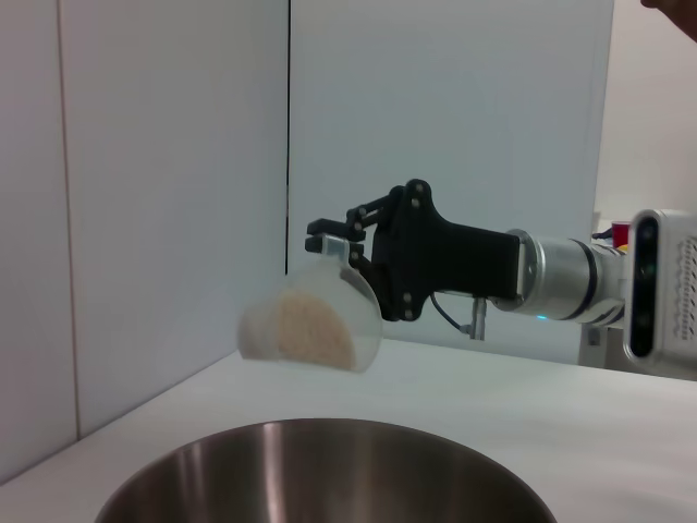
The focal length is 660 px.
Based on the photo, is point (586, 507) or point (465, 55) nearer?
point (586, 507)

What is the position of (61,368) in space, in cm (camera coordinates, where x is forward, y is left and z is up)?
(56.7, 23.7, -8.9)

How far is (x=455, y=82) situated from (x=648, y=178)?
1796mm

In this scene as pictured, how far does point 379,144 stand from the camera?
86.7cm

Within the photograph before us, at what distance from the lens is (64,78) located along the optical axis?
53.5 centimetres

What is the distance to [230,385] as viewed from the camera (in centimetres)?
72.7

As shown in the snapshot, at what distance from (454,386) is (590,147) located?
1.055ft

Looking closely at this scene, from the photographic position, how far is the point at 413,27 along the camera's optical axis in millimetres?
824

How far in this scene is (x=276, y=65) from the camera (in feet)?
2.806

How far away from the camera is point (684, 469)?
56.4 centimetres

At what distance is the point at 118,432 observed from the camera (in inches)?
24.06

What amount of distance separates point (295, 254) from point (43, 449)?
1.493 ft

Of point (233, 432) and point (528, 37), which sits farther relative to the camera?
point (528, 37)

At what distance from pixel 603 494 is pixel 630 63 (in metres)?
2.141

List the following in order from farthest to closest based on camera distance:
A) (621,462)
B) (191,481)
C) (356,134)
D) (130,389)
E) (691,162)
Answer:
(691,162) > (356,134) > (130,389) > (621,462) > (191,481)

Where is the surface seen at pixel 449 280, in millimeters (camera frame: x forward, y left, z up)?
(432, -71, -11)

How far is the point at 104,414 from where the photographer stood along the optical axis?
621 mm
